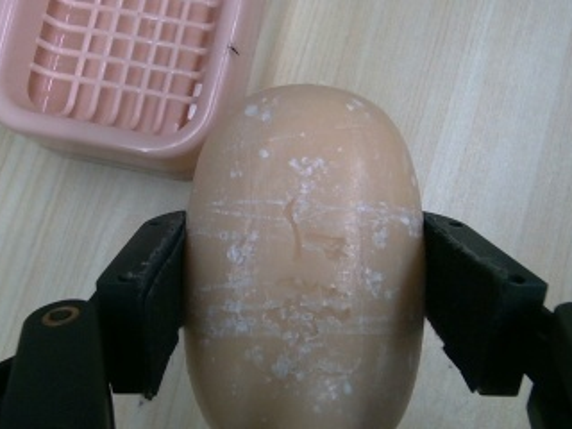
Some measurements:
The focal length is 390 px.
Is the camera closer to the point at (131, 372) than to the point at (385, 92)? Answer yes or no.
Yes

Is the camera closer to the point at (43, 118) than to the point at (571, 231)? Answer yes or no.
Yes

Is the camera closer to the point at (336, 383) than to the point at (537, 247)? Answer yes or no.
Yes

Report the depth value at the point at (544, 54).
Roughly 16.5 centimeters.

